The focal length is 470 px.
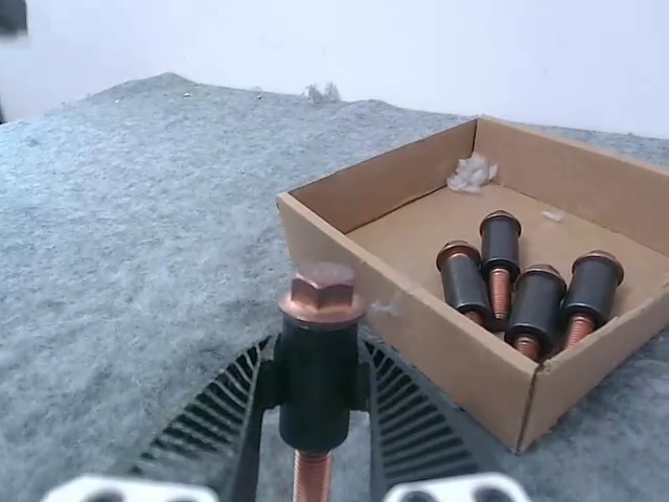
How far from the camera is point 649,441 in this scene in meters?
0.157

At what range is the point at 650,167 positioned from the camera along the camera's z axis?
23.3 centimetres

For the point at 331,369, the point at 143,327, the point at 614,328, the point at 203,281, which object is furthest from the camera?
the point at 203,281

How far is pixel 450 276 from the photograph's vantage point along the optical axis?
0.217m

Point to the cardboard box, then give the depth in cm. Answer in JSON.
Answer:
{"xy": [418, 324], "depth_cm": 17.3}

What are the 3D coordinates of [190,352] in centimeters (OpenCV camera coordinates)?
(-6.9, 4.5, 21.0)

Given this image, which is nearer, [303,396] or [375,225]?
[303,396]

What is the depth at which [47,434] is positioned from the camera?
0.180 metres

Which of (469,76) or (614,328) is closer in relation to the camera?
(614,328)

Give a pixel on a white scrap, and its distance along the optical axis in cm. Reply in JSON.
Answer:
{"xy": [470, 170], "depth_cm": 30.4}

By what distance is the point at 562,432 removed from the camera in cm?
16.3

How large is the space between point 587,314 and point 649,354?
0.029 m

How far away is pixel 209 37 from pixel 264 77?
0.299ft

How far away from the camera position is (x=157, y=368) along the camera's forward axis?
0.204 meters

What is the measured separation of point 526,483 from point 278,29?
0.498 meters

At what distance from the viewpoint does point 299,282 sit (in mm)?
109

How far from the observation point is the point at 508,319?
7.72 inches

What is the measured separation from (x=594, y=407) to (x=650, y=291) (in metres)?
0.080

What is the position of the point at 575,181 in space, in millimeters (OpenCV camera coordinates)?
(128, -39, 262)

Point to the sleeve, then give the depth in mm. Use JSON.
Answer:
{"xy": [313, 397], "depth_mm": 112}
